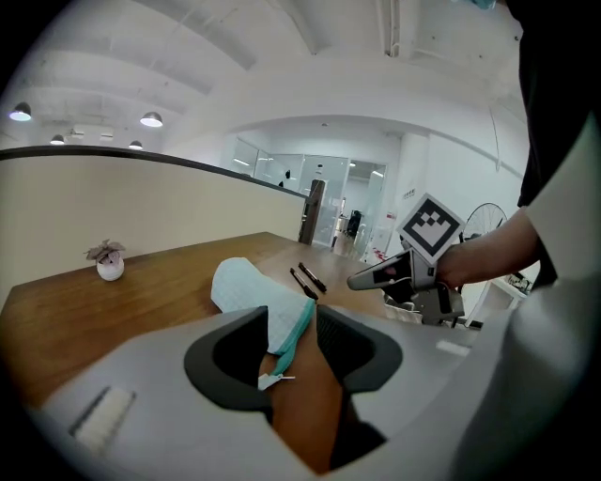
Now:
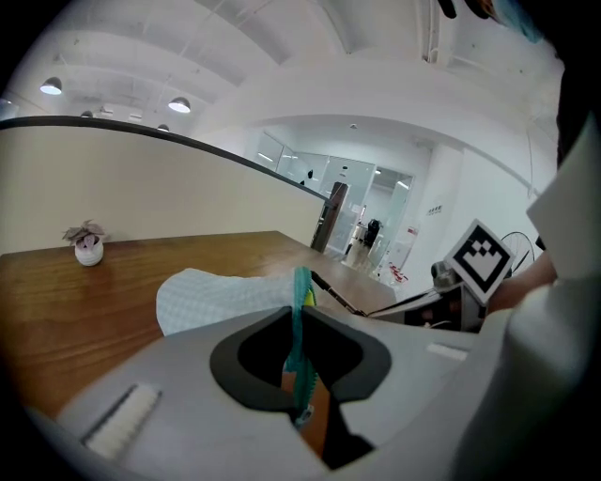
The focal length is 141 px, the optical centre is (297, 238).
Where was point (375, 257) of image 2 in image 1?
[360, 246]
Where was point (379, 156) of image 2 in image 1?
[352, 150]
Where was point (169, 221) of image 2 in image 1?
[174, 233]
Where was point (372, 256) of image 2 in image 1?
[357, 245]
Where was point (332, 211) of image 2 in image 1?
[314, 208]
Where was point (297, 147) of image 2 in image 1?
[272, 149]
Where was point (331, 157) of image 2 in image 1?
[306, 155]
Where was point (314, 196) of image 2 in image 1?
[294, 196]
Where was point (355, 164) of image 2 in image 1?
[330, 160]
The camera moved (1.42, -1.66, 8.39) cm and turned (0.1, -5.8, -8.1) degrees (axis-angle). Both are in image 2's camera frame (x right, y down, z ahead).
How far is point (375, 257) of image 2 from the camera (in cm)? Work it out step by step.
Same point in image 1: (360, 246)
Lens distortion: small
Corrected for the turn = (360, 246) rotated by (-0.1, 5.8, 8.1) degrees = (376, 257)
Parallax in x = 376 - 375 = 1 px, too small to triangulate
Depth by eye ≈ 331.6 cm
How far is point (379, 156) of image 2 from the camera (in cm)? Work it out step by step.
Same point in image 1: (352, 150)
Lens distortion: too large to triangulate
Depth by eye ≈ 272.2 cm
